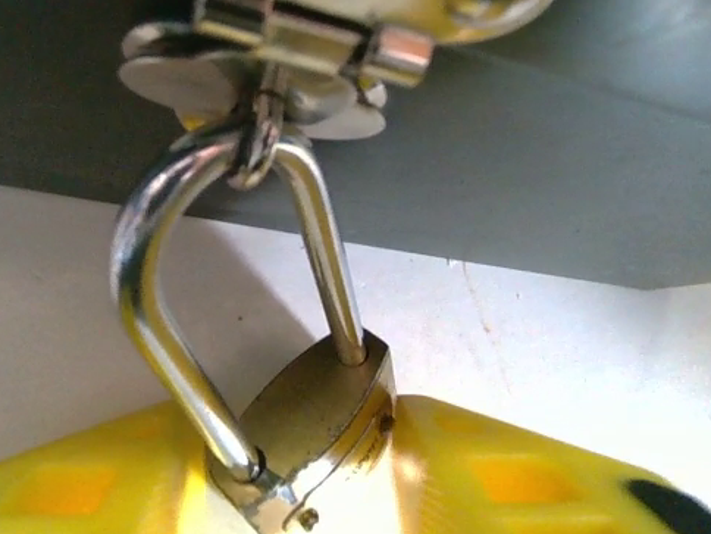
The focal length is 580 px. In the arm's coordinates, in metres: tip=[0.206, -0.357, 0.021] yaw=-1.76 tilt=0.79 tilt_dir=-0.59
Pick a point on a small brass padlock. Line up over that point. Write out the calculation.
Small brass padlock: at (313, 415)
Going straight down, the gripper lands at: (297, 426)
Error right in the image ≈ 0.000 m
Error up in the image ≈ 0.002 m
Image right, in the arm's axes = (cos(yaw), sin(yaw)) = (cos(-1.76), sin(-1.76)) = (-0.188, -0.982)
Image up, in the arm's axes = (-sin(yaw), cos(yaw)) = (0.982, -0.188)
Move = error right × image right + error up × image up = 0.000 × (-0.188, -0.982) + 0.002 × (0.982, -0.188) = (0.002, 0.000) m
Goal = tip + move = (0.206, -0.357) + (0.002, 0.000) = (0.208, -0.357) m
Distance to move = √(0.002² + 0.000²) = 0.002 m
Already lined up (within 0.02 m)? 0.002 < 0.02, so yes
